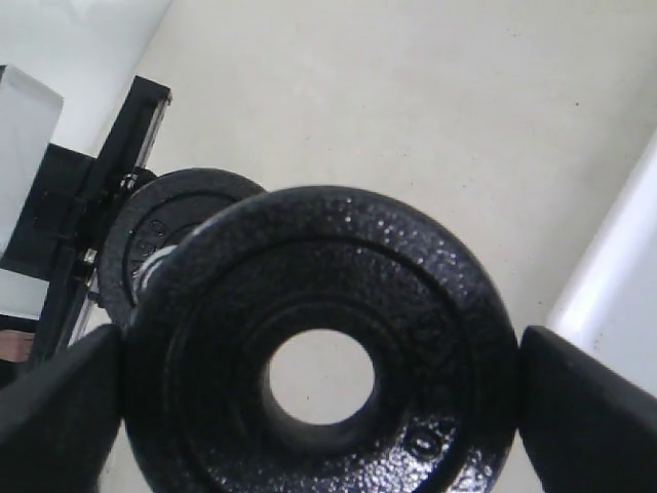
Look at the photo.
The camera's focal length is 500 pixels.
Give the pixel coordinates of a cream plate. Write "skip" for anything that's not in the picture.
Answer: skip
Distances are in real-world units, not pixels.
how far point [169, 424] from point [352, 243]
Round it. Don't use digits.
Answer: Five centimetres.
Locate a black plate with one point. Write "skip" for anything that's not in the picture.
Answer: [431, 340]
